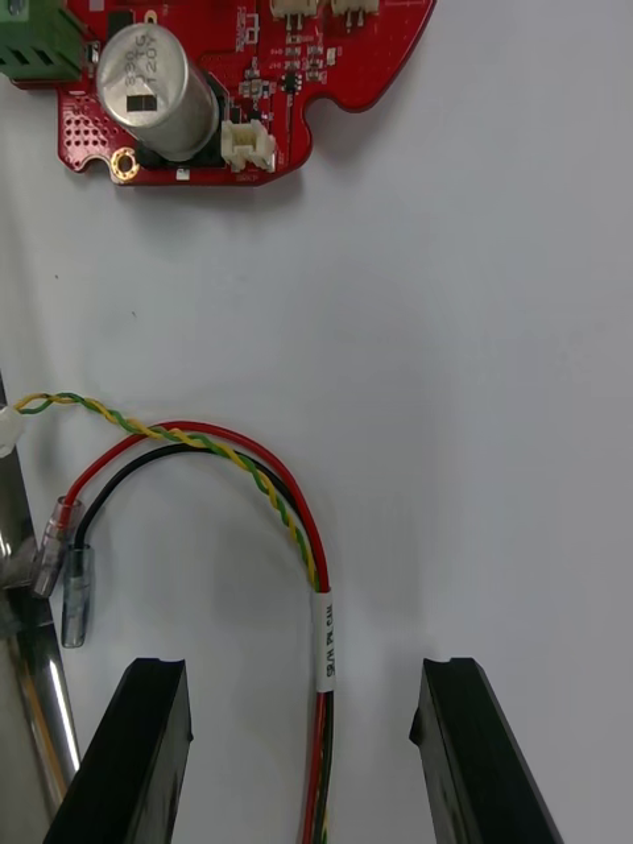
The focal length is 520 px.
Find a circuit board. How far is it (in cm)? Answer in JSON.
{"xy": [197, 79], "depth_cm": 8.5}
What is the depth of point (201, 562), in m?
0.12
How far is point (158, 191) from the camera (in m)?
0.11
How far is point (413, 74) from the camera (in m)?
0.10
